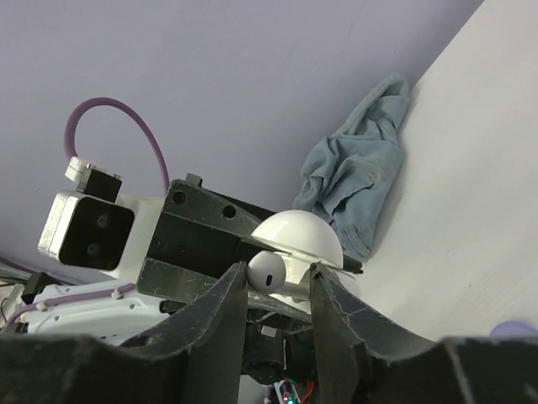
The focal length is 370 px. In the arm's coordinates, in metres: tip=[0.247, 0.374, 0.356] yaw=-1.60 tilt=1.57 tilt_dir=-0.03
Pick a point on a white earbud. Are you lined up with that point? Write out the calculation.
White earbud: pixel (266, 267)
Going straight down, the gripper lands at: (283, 272)
Offset right in the image: about 0.000 m
Offset up in the image: about -0.003 m
Image right, in the arm's axes = (cos(yaw), sin(yaw)) = (cos(-1.60), sin(-1.60)) = (-0.029, -1.000)
Image up, in the arm's axes = (-sin(yaw), cos(yaw)) = (1.000, -0.029)
Move = offset right * image right + offset up * image up = 0.000 * (-0.029, -1.000) + (-0.003) * (1.000, -0.029) = (-0.003, 0.000) m
New position = tip + move = (0.247, 0.374) + (-0.003, 0.000) = (0.244, 0.374) m
Distance to move = sqrt((-0.003)^2 + 0.000^2) = 0.003 m
Lined up (within 0.02 m)? 0.003 < 0.02, so yes
